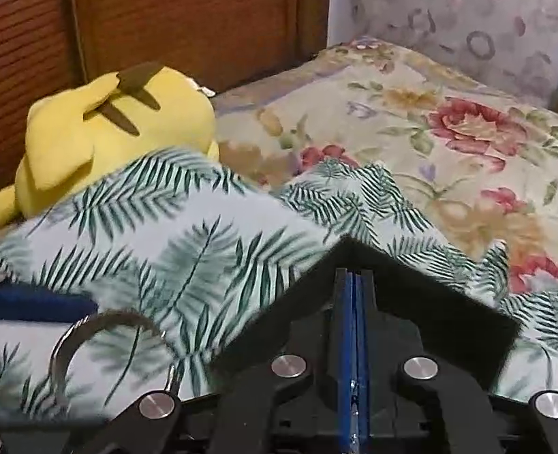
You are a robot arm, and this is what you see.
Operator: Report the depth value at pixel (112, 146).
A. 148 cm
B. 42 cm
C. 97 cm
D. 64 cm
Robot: D
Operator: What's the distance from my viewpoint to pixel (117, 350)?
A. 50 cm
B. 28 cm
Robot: B
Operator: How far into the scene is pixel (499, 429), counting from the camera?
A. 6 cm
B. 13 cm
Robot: A
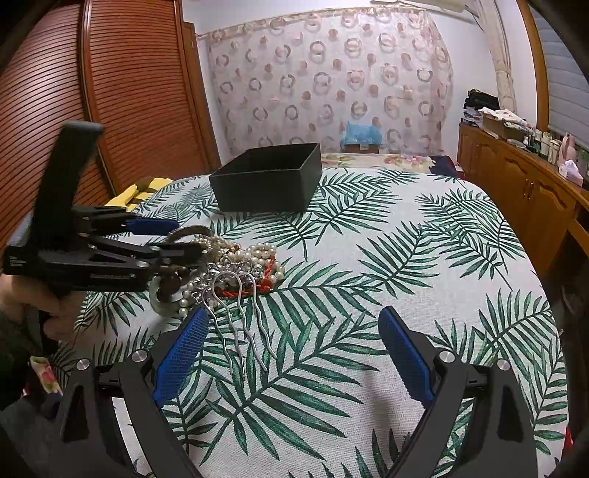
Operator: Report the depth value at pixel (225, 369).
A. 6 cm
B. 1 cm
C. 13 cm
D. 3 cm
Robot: C
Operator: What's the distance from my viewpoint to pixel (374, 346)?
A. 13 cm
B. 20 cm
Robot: A
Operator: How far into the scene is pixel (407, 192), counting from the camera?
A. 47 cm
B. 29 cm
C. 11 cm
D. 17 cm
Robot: B
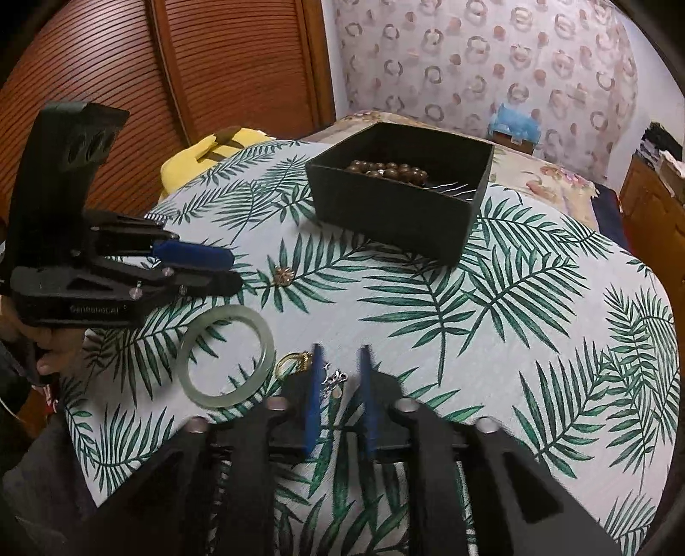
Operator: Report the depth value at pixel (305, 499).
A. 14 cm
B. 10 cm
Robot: B
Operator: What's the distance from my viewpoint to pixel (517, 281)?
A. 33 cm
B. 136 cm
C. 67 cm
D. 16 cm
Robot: D
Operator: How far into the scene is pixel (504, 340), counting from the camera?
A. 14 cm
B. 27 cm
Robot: A
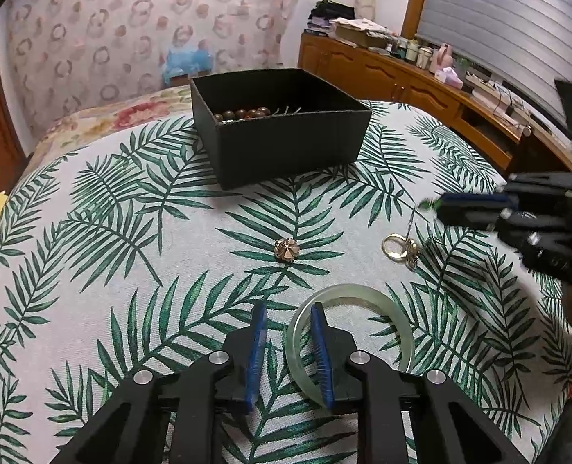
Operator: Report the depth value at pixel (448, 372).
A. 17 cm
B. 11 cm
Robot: B
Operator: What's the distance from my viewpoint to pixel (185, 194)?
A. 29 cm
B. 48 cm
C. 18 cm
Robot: C
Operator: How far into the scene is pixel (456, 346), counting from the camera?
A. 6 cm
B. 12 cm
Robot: B
